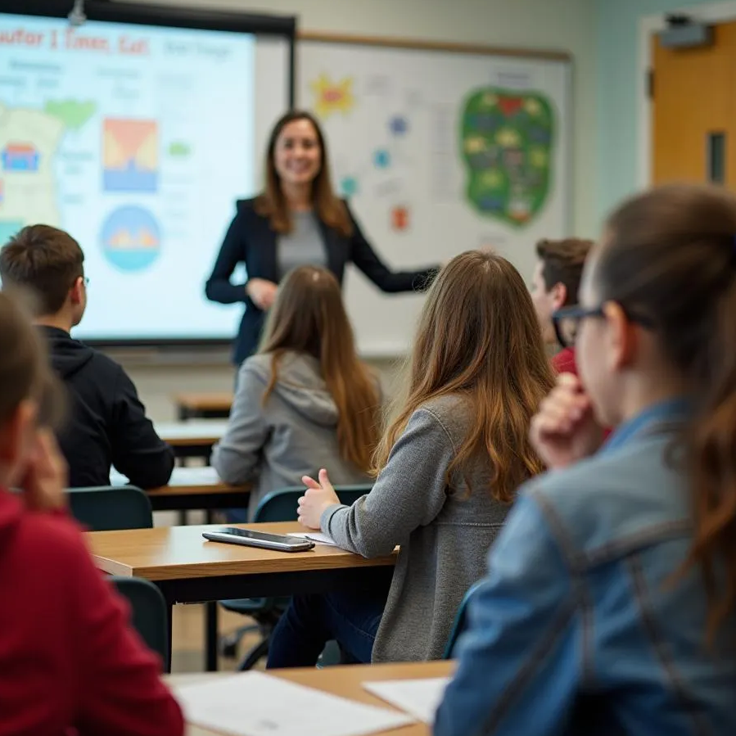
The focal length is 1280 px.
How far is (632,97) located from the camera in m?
6.22

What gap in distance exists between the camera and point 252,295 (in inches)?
169

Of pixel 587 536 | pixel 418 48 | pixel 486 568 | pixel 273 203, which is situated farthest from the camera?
pixel 418 48

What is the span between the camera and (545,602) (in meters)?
1.13

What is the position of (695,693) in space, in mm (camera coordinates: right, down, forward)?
(283, 281, 1106)

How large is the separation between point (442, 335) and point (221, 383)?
137 inches

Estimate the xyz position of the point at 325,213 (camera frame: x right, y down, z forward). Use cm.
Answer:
(-15, -56, 460)

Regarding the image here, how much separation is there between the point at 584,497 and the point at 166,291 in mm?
4496

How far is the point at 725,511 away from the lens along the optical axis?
43.6 inches

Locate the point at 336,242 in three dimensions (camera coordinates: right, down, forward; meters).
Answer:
(-0.12, -0.45, 4.61)

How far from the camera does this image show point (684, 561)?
112cm

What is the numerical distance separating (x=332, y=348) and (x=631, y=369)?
7.18 ft

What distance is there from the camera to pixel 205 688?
4.91ft

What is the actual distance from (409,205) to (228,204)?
0.92 metres

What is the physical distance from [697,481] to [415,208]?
4.98m

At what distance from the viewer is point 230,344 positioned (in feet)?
18.5

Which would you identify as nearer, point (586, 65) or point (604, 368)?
point (604, 368)

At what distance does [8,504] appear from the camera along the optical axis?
3.78 ft

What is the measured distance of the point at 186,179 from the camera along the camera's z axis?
5499 mm

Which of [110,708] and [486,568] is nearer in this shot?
[110,708]

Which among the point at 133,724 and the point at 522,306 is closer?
the point at 133,724

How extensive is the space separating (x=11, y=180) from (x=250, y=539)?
320 cm

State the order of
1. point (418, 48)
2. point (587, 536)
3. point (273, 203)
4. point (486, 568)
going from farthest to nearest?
1. point (418, 48)
2. point (273, 203)
3. point (486, 568)
4. point (587, 536)
